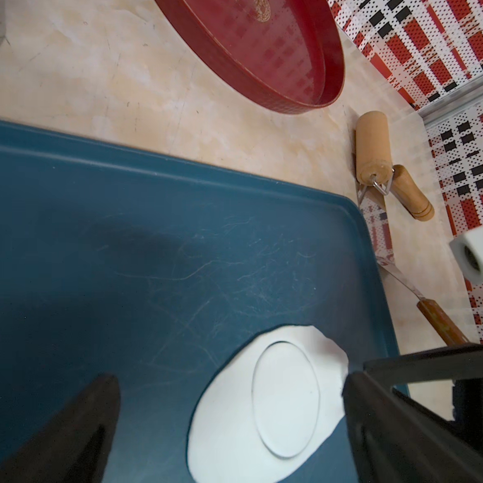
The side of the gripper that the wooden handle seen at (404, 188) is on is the right.
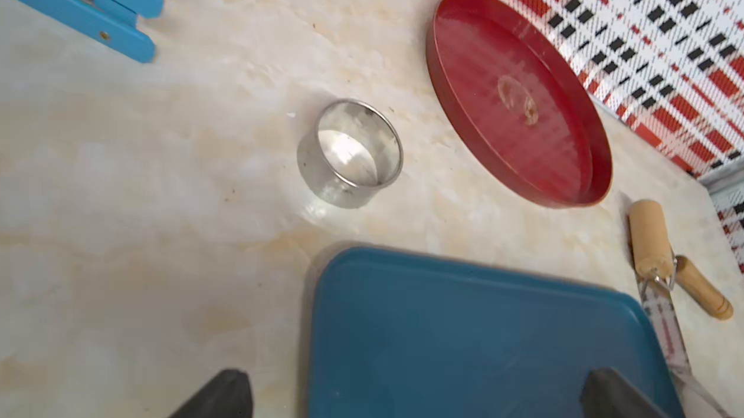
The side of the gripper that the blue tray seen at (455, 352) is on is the right.
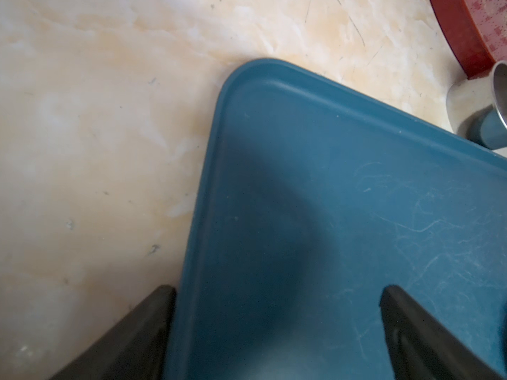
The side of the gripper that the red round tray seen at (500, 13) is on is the right.
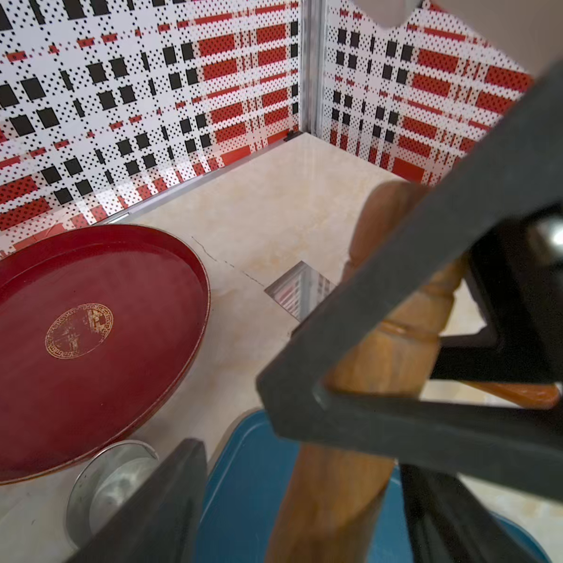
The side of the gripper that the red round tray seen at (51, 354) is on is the left.
